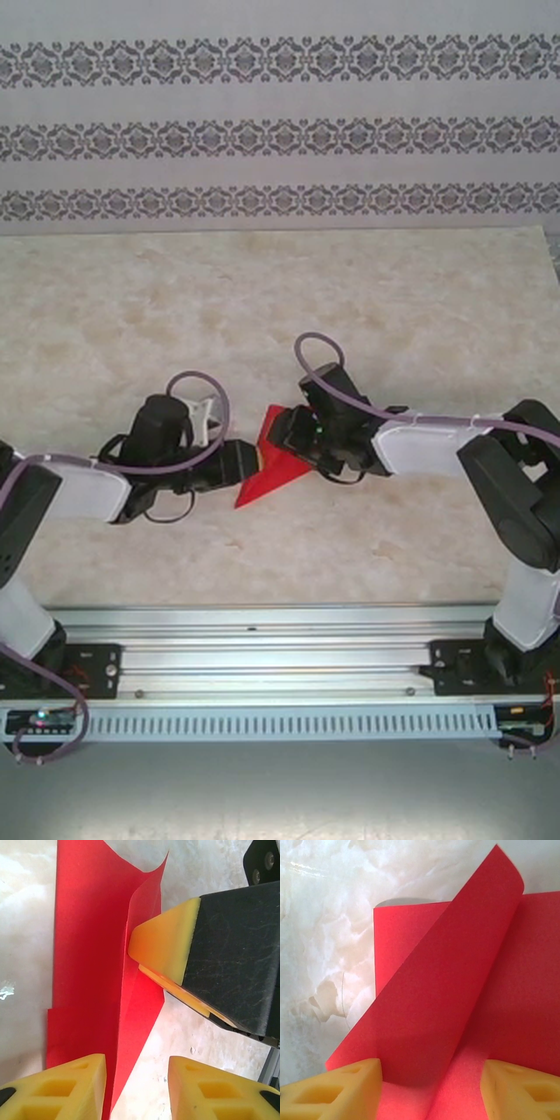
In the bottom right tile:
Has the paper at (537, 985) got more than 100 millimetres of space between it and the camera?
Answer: No.
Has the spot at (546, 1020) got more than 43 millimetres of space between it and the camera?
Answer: Yes.
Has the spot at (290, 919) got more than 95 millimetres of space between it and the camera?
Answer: Yes.
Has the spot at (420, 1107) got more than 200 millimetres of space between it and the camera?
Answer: No.
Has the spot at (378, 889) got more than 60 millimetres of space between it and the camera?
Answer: Yes.
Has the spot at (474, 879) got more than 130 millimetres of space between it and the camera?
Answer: No.
